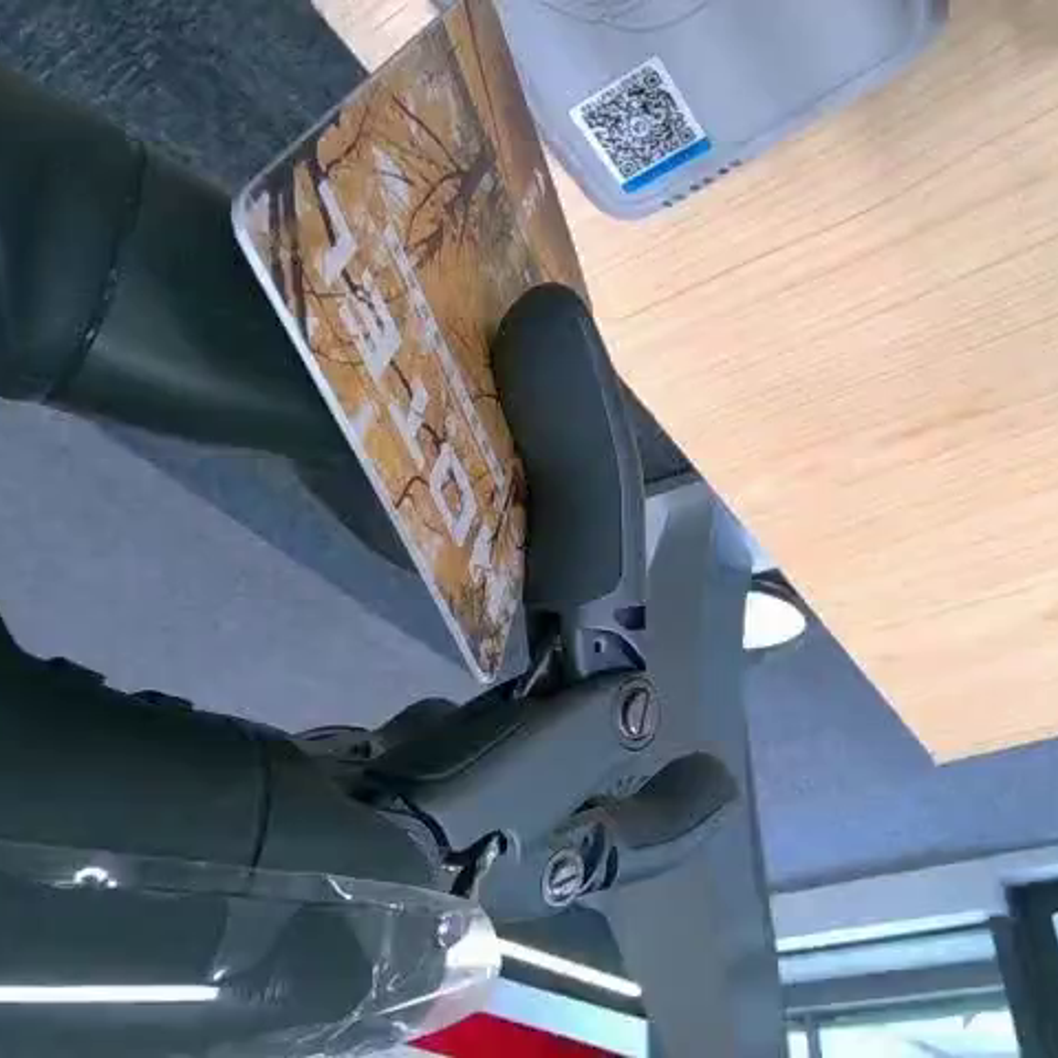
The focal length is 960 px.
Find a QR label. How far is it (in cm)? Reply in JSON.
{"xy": [644, 122], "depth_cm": 20.8}
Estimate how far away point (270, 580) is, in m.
1.826
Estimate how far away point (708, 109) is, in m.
0.206
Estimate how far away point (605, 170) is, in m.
0.218
